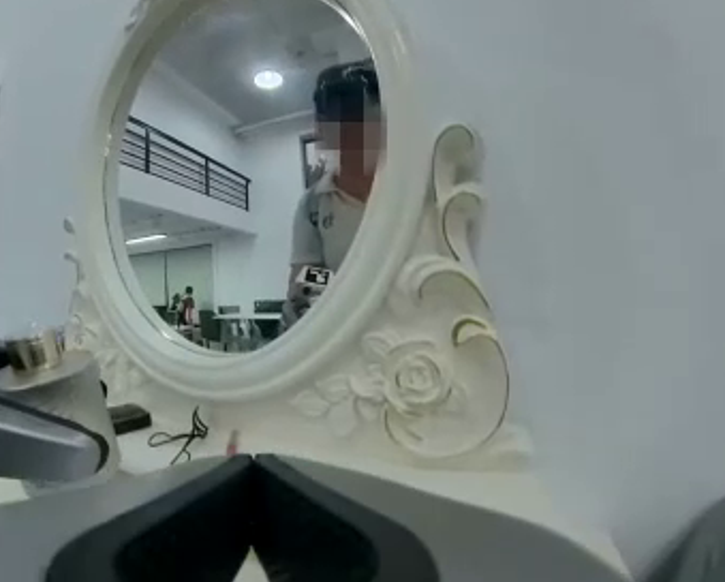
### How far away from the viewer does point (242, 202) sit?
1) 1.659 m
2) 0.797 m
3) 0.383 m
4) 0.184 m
3

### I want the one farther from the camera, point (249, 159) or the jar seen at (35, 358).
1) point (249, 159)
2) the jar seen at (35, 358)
1

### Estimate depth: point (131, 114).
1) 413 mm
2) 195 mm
1

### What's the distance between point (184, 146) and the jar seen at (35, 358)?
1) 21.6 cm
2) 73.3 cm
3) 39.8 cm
3

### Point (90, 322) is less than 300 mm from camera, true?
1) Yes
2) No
2

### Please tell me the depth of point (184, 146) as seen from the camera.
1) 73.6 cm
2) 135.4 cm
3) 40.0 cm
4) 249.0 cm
3

